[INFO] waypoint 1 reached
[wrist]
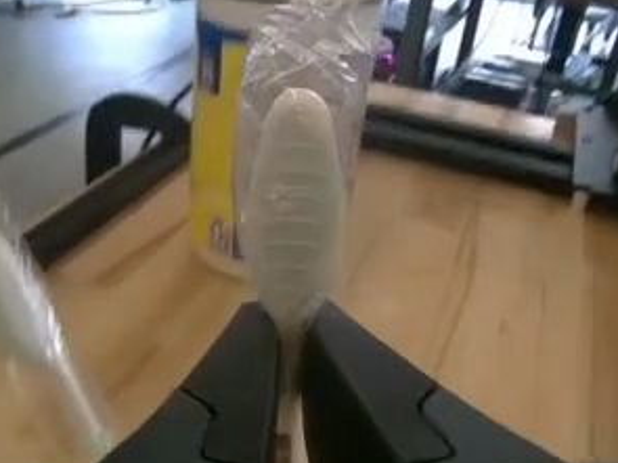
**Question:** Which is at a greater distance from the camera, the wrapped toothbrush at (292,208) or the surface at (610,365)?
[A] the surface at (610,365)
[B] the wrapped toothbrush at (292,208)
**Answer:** [A]

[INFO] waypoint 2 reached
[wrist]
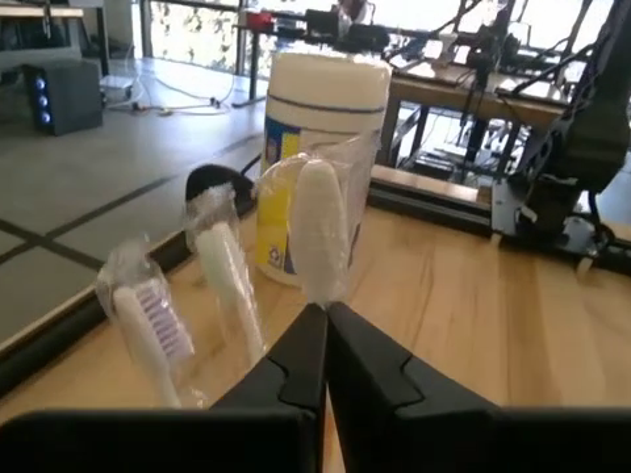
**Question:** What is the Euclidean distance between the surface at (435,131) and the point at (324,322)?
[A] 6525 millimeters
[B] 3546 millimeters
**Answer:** [B]

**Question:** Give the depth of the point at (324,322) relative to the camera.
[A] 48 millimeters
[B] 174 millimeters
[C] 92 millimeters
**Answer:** [C]

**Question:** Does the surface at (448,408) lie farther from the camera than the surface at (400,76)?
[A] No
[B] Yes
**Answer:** [A]

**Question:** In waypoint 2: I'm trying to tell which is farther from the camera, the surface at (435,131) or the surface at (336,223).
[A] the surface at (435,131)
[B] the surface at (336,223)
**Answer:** [A]

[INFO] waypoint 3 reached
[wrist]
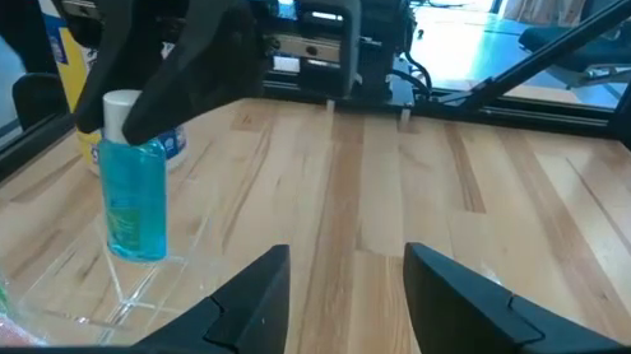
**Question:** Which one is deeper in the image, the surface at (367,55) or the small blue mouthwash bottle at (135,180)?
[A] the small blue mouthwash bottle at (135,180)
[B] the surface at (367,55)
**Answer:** [B]

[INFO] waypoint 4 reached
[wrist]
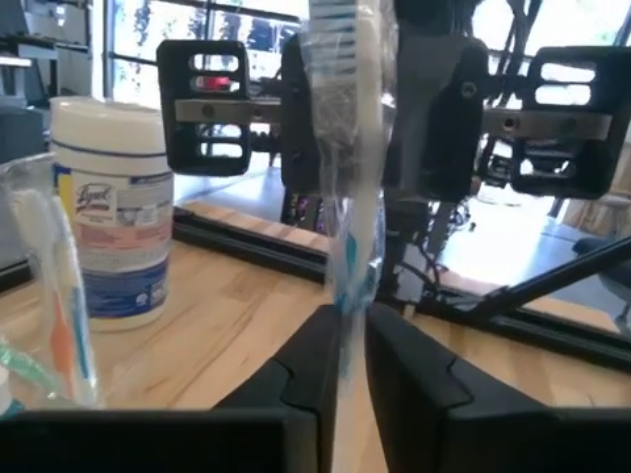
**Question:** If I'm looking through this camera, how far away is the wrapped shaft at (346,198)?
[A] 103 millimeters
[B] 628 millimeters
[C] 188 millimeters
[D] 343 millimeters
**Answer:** [A]

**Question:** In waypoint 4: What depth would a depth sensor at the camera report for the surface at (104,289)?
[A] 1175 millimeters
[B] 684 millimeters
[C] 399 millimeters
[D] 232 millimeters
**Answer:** [C]

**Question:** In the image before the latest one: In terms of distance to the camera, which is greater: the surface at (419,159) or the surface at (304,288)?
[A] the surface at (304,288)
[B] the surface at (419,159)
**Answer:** [B]

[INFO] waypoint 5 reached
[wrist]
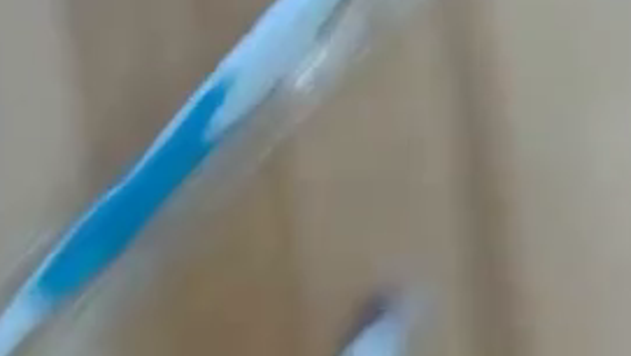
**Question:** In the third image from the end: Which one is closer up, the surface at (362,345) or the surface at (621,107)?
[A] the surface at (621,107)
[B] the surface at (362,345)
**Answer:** [B]

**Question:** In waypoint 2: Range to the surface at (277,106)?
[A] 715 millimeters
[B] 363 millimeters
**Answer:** [B]

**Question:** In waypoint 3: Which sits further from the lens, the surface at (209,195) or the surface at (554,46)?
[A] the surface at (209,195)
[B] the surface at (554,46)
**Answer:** [B]

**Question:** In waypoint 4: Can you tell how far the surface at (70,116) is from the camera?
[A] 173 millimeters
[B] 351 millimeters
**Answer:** [B]

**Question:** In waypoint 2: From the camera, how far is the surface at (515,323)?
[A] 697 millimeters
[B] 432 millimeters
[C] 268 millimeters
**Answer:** [B]

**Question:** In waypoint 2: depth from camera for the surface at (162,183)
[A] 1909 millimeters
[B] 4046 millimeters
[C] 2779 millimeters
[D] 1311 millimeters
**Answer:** [C]

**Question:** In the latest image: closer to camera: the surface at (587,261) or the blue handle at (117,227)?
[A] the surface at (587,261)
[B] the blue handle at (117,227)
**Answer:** [B]

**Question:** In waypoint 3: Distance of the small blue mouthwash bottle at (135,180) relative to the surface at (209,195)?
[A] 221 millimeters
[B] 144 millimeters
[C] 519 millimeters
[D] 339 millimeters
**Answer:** [A]

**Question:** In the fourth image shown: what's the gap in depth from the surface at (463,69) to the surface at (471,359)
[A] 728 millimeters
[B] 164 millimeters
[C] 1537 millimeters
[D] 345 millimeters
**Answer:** [D]

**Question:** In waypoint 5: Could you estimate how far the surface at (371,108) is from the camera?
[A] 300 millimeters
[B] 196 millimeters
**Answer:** [B]

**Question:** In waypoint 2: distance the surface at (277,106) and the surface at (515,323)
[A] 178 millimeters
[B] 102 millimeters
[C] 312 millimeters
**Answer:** [C]

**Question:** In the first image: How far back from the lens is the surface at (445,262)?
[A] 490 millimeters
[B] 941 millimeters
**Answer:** [A]

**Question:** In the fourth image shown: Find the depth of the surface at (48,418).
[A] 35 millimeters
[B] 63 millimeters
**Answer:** [A]

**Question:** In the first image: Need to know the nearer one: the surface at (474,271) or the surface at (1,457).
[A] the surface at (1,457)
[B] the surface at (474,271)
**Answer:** [A]

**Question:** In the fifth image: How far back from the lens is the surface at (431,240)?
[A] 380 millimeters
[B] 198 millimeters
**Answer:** [B]

